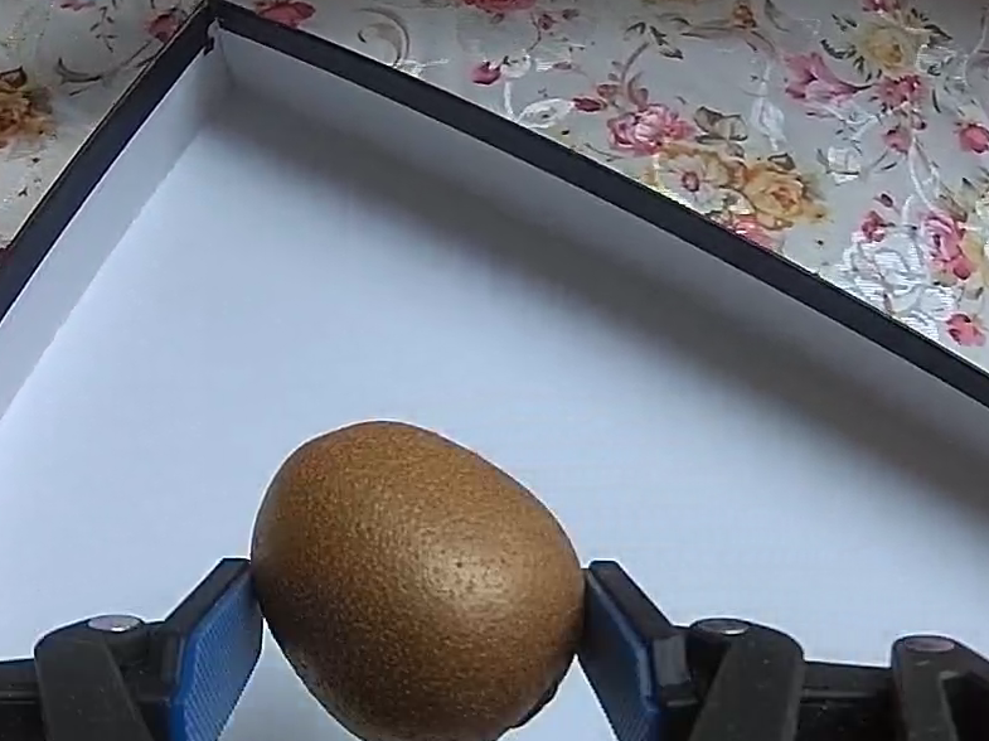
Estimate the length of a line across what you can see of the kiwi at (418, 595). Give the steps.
Actual size: about 5.0 cm
Edges: (268, 488), (552, 691)
Apparent size = sqrt((552 - 268)^2 + (691 - 488)^2) = 349 px
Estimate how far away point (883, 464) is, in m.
0.25
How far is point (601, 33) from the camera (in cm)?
30.4
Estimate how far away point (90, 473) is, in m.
0.24
